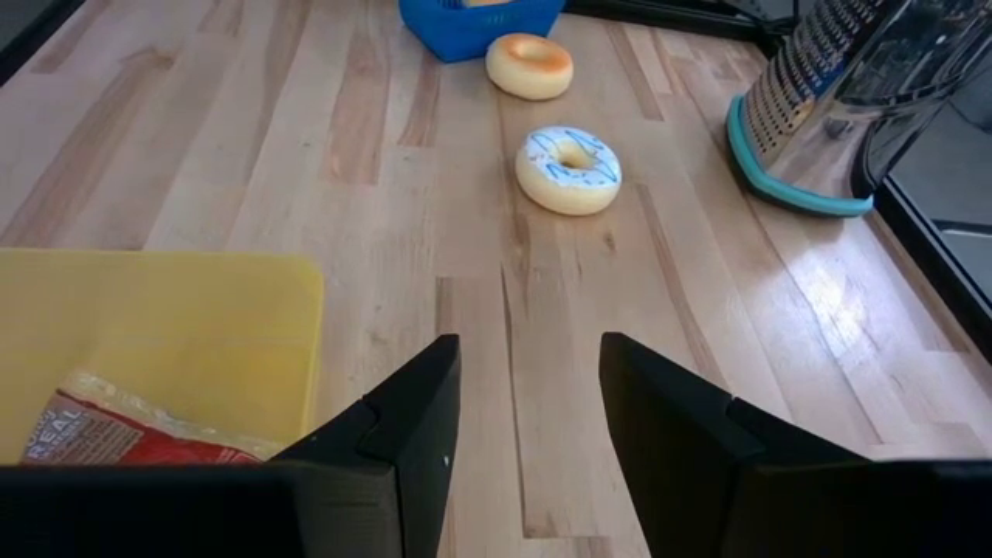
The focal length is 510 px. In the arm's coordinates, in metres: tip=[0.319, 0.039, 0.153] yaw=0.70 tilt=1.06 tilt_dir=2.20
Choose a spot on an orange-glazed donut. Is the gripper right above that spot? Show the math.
Orange-glazed donut: pixel (529, 64)
Going straight down, the gripper lands at: (472, 540)
Error right in the image ≈ 0.039 m
Error up in the image ≈ 0.383 m
Image right, in the arm's axes = (cos(yaw), sin(yaw)) = (cos(0.70), sin(0.70)) = (0.765, 0.644)
Image up, in the arm's axes = (-sin(yaw), cos(yaw)) = (-0.644, 0.765)
Move = error right × image right + error up × image up = 0.039 × (0.765, 0.644) + 0.383 × (-0.644, 0.765) = (-0.217, 0.318) m
New position = tip + move = (0.319, 0.039) + (-0.217, 0.318) = (0.102, 0.357) m
Distance to move = √((-0.217)² + 0.318²) = 0.385 m
Lined up (within 0.02 m)? 0.385 ≥ 0.02, so no
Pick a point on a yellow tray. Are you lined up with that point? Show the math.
Yellow tray: pixel (191, 326)
Going straight down, the gripper lands at: (472, 540)
Error right in the image ≈ -0.151 m
Error up in the image ≈ 0.091 m
Image right, in the arm's axes = (cos(yaw), sin(yaw)) = (cos(0.70), sin(0.70)) = (0.765, 0.644)
Image up, in the arm's axes = (-sin(yaw), cos(yaw)) = (-0.644, 0.765)
Move = error right × image right + error up × image up = -0.151 × (0.765, 0.644) + 0.091 × (-0.644, 0.765) = (-0.174, -0.028) m
New position = tip + move = (0.319, 0.039) + (-0.174, -0.028) = (0.145, 0.011) m
Distance to move = √((-0.174)² + (-0.028)²) = 0.176 m
Lined up (within 0.02 m)? 0.176 ≥ 0.02, so no
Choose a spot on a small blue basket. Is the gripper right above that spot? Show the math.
Small blue basket: pixel (456, 30)
Going straight down, the gripper lands at: (472, 540)
Error right in the image ≈ -0.029 m
Error up in the image ≈ 0.414 m
Image right, in the arm's axes = (cos(yaw), sin(yaw)) = (cos(0.70), sin(0.70)) = (0.765, 0.644)
Image up, in the arm's axes = (-sin(yaw), cos(yaw)) = (-0.644, 0.765)
Move = error right × image right + error up × image up = -0.029 × (0.765, 0.644) + 0.414 × (-0.644, 0.765) = (-0.289, 0.298) m
New position = tip + move = (0.319, 0.039) + (-0.289, 0.298) = (0.030, 0.337) m
Distance to move = √((-0.289)² + 0.298²) = 0.415 m
Lined up (within 0.02 m)? 0.415 ≥ 0.02, so no
